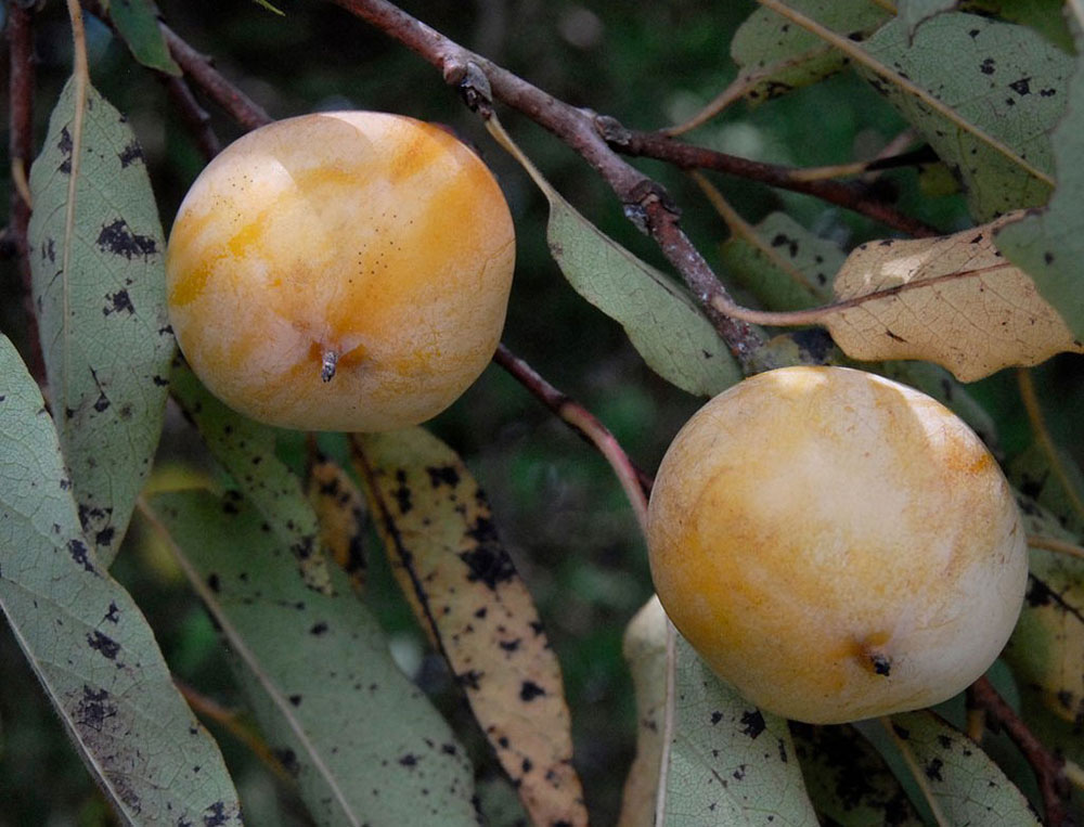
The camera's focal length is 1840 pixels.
Q1. At what distance from the camera does the pale yellow persimmon near (837,543) appear? (in cm)
A1. 17.3 centimeters.

Q2. Please tell me the depth of the leaf with black spots near (98,308) as seen from the camera. (in cm)
A2. 19.9 centimeters.

Q3. What distance is the curled dry leaf near (339,517) from the camera at? (in cm)
A3. 25.3 centimeters.

Q4. distance camera the spot at pixel (143,690)
(in cm)
A4. 18.7 centimeters.

Q5. In this picture, how far from the camera is the spot at pixel (38,548)? (in cm)
A5. 18.4 centimeters.

Q6. Work out how far the spot at pixel (1037,107) is from the camera's viewpoint. (in cm)
A6. 20.6 centimeters.

Q7. So how far away from us is the spot at pixel (972,140) in this picture? (in cm)
A7. 21.0 centimeters.

